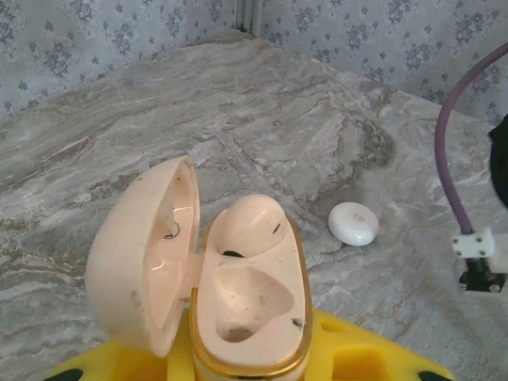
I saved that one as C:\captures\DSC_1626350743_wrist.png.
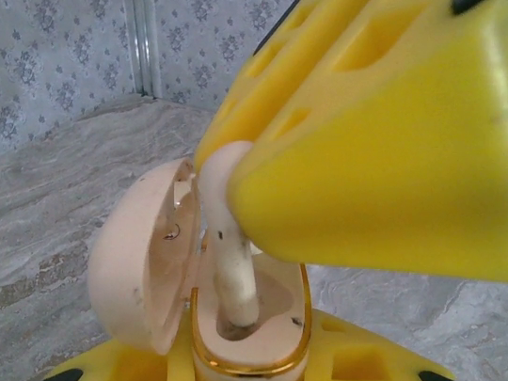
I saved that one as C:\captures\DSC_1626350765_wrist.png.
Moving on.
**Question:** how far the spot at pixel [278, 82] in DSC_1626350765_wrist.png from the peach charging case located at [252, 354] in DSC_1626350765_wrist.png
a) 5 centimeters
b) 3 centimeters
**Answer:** a) 5 centimeters

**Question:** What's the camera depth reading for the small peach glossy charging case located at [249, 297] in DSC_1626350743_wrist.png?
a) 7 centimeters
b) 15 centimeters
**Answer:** a) 7 centimeters

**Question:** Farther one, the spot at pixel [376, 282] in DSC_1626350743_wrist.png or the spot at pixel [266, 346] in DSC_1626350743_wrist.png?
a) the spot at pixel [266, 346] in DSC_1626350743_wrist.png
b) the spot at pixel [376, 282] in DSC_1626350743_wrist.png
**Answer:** b) the spot at pixel [376, 282] in DSC_1626350743_wrist.png

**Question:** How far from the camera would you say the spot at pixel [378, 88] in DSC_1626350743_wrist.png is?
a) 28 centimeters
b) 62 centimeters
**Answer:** b) 62 centimeters

